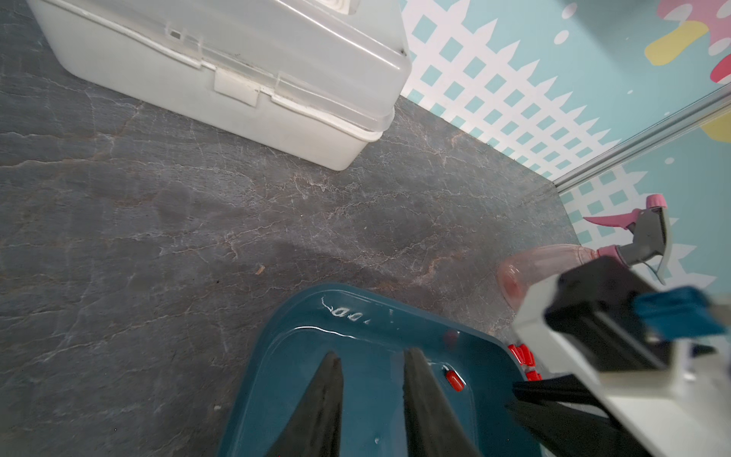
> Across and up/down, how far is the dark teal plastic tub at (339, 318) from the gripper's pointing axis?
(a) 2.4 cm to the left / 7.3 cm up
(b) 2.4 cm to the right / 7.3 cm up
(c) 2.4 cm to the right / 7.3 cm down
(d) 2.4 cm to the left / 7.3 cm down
d
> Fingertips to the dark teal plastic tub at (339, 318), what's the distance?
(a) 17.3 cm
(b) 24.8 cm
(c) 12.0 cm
c
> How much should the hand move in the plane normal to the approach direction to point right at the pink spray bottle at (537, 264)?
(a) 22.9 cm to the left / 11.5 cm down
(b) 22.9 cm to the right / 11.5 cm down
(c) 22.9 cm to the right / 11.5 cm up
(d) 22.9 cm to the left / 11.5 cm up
b
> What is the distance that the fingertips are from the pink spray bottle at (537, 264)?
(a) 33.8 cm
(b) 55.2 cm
a
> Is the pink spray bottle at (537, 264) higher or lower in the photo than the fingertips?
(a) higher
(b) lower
a
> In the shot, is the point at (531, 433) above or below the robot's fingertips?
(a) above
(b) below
b
